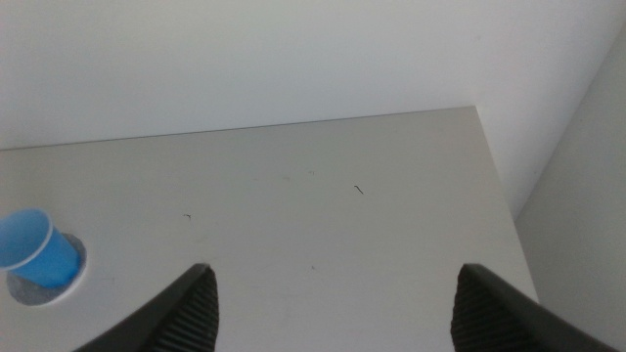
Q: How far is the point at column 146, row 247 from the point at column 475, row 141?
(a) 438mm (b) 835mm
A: (a) 438mm
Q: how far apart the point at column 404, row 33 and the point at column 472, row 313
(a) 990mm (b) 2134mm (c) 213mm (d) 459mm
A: (d) 459mm
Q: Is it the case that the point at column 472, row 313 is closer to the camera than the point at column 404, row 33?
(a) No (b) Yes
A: (b) Yes
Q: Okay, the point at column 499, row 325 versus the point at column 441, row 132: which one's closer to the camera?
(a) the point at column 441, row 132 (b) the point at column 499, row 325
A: (b) the point at column 499, row 325
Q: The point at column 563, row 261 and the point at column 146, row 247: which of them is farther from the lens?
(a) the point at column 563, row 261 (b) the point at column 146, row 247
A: (a) the point at column 563, row 261
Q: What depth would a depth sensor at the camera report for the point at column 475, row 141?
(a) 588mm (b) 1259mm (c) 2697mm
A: (a) 588mm
